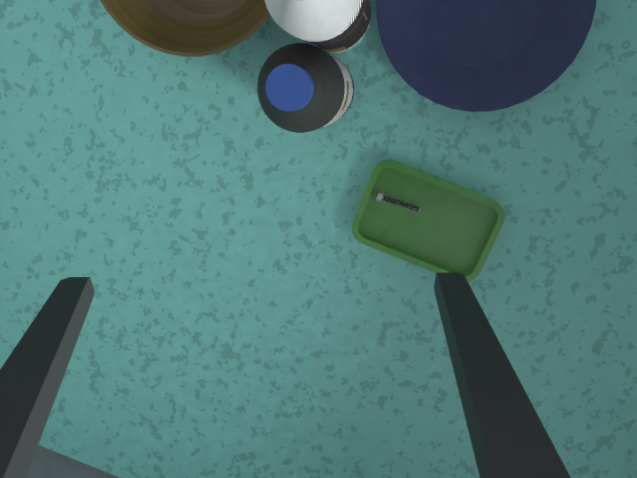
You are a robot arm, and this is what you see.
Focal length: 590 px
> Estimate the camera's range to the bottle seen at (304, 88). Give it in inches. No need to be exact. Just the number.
15
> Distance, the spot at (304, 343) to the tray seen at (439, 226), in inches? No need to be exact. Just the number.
7
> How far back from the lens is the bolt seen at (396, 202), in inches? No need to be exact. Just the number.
21
